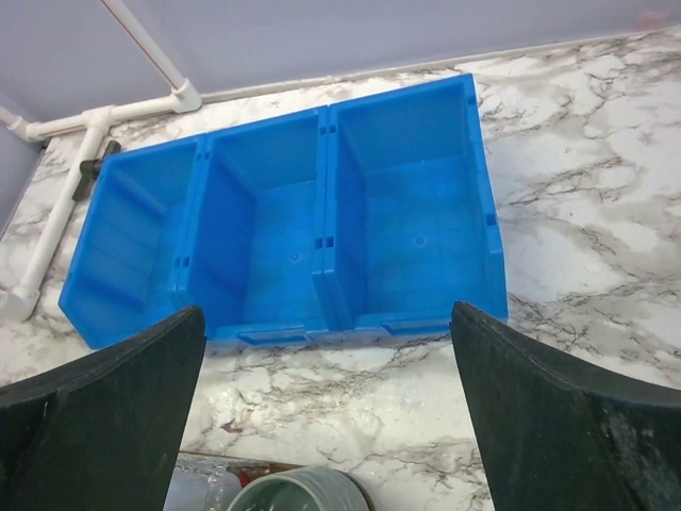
what depth is the spot at pixel (82, 485) at
No need to be exact.
Answer:
About 0.08 meters
what depth is the spot at pixel (96, 416) at
No need to be exact.
Answer:
About 0.08 meters
what depth is the spot at pixel (451, 32) at
No need to be exact.
Answer:
About 0.56 meters
what depth is the spot at pixel (636, 163) at
No need to be exact.
Answer:
About 0.44 meters
what depth is the spot at pixel (156, 298) at
No need to be exact.
Answer:
About 0.55 meters
what depth is the spot at pixel (138, 481) at
No need to be exact.
Answer:
About 0.10 meters
how far away is the spot at pixel (79, 25) from the camera in this shot
No need to be exact.
Answer:
About 0.61 meters
